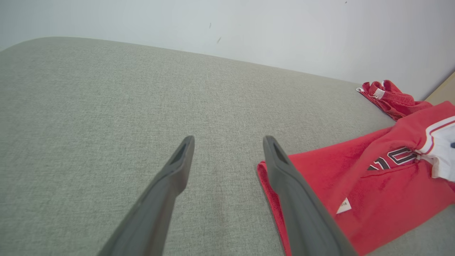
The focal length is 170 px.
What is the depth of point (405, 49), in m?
0.684
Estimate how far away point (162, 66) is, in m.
0.316
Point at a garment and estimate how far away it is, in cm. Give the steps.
Position in the image: (368, 170)
Opposite edges: (372, 133), (406, 231)
Apparent size = sqrt((406 - 372)^2 + (231 - 133)^2) = 104 px
True size: about 14.8 cm
Distance from the camera = focal length * true size / apparent size = 170 * 14.8 / 104 = 24.2 cm
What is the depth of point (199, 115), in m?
0.243
